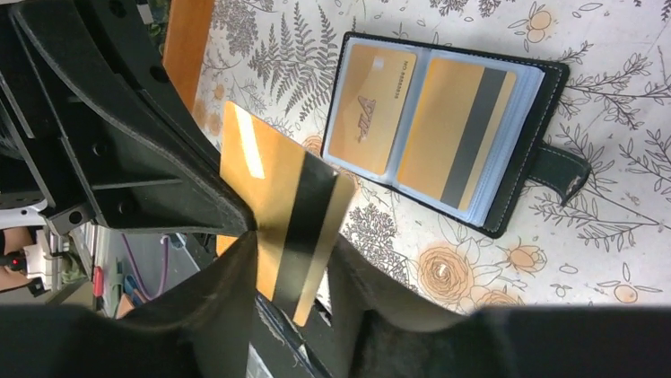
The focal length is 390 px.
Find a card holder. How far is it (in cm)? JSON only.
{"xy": [442, 109], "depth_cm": 24.4}
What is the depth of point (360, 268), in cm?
10.3
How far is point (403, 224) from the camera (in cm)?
28.9
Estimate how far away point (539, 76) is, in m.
0.206
